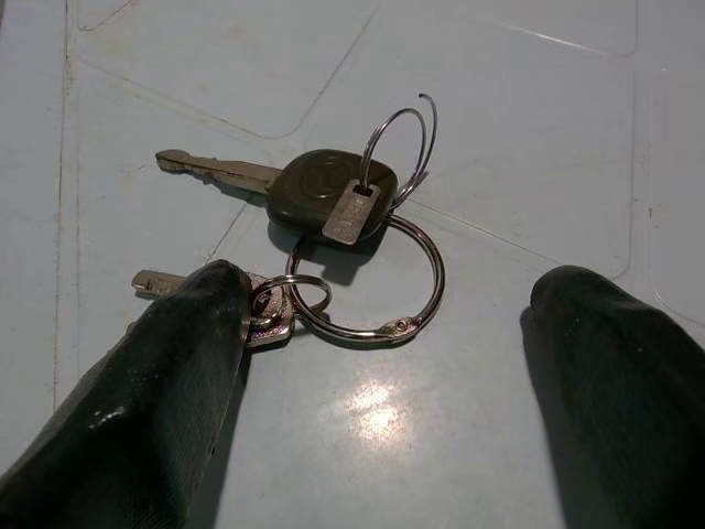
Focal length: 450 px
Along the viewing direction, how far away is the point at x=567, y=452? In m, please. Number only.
0.092
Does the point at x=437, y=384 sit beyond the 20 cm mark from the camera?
no
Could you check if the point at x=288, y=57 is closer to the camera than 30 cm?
yes
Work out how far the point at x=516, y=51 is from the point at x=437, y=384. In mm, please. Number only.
141
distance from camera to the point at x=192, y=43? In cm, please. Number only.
17.4
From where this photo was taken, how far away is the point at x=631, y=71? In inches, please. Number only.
6.7
